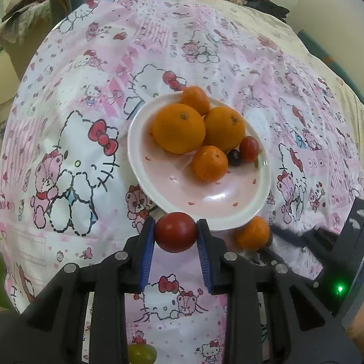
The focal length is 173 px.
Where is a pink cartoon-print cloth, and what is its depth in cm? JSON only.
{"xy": [67, 145], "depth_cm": 15.8}
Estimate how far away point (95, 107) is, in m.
0.186
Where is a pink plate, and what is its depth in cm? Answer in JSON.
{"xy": [201, 193], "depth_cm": 21.0}
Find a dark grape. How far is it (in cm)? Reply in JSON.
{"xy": [235, 157], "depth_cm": 22.6}
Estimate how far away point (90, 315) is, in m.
0.101
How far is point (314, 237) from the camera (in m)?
0.155
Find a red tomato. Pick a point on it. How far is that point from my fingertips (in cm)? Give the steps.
Where the fingertips would meet: pixel (174, 224), depth ≈ 13.1 cm
Red tomato: pixel (175, 231), depth ≈ 10.8 cm
Ahead = object depth − fingertip depth = 10.8 − 13.1 = -2.3 cm
Right of the fingertips ≈ 0.1 cm
Down from the fingertips ≈ -0.1 cm
Total distance = √(ahead² + right² + down²) = √((-2.3)² + 0.1² + (-0.1)²) = 2.3 cm
